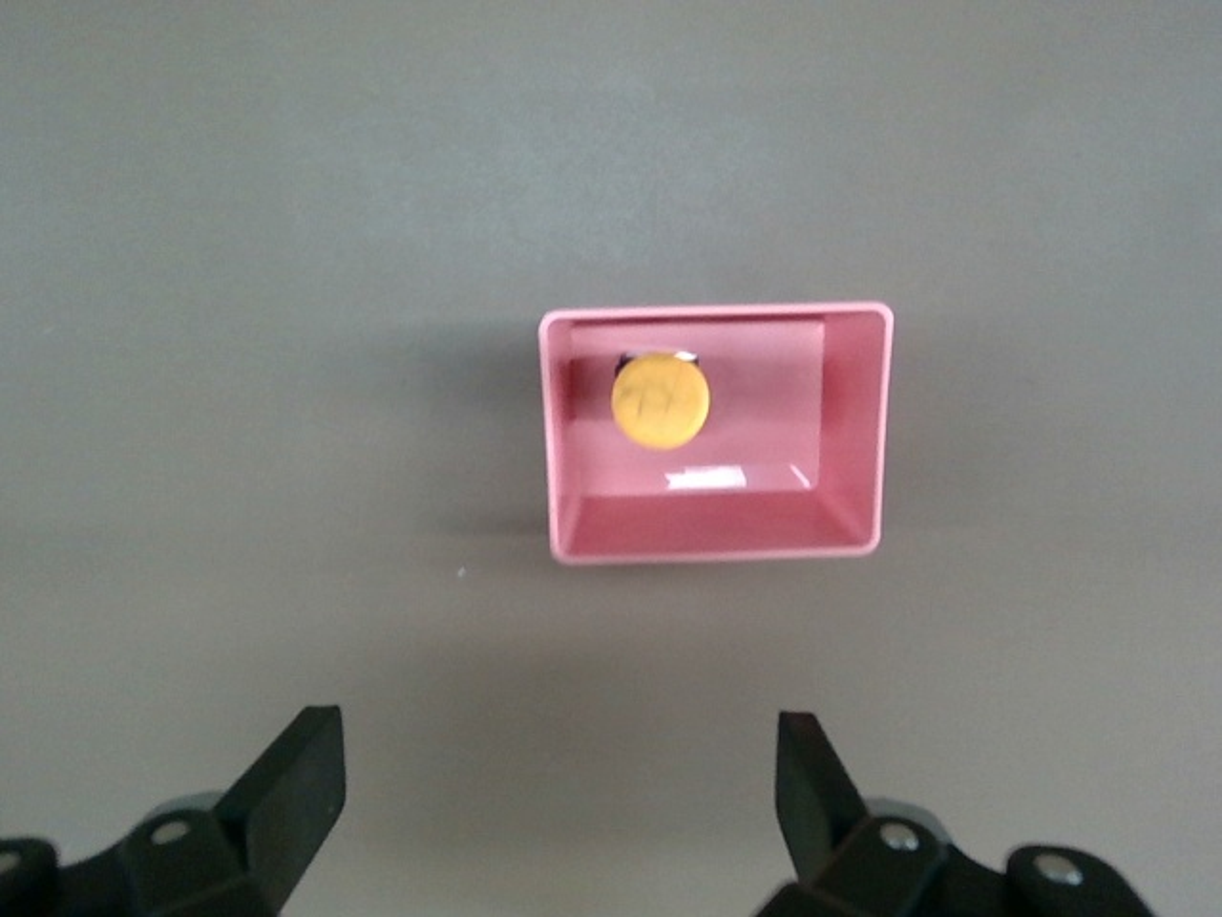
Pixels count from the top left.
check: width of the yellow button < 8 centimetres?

Yep.

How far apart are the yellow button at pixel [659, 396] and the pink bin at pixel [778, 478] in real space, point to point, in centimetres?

12.0 centimetres.

